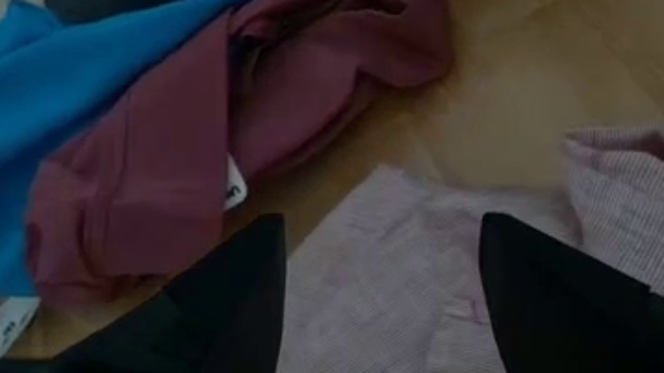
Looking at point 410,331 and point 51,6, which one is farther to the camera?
point 51,6

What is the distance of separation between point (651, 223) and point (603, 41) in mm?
131

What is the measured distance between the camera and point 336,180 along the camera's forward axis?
282 mm

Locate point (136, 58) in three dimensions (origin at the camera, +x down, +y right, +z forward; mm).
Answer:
(-57, -87, 260)

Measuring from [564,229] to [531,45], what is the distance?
0.386 feet

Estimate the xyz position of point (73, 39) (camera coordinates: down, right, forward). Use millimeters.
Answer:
(-65, -115, 259)

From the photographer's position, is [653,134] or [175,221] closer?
[653,134]

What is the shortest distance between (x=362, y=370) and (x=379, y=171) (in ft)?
0.263

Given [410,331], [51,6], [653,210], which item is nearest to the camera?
[653,210]

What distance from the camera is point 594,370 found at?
7.1 centimetres

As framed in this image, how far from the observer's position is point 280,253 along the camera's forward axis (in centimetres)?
9.4

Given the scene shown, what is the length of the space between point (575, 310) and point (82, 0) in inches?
12.45

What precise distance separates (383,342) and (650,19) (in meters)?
0.179

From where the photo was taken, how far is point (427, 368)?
0.195m

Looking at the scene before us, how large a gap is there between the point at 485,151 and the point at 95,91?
0.564ft

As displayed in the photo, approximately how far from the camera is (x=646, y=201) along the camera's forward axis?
0.157 m

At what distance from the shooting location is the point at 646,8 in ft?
0.843

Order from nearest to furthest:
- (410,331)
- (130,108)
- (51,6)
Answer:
(410,331), (130,108), (51,6)

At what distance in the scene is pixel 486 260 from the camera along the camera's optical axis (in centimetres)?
10.4

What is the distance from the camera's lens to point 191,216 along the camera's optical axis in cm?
23.9

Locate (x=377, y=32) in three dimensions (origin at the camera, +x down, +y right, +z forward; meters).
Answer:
(-0.069, 0.020, 0.265)

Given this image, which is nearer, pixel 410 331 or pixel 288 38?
pixel 410 331

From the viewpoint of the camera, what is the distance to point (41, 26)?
10.70 inches
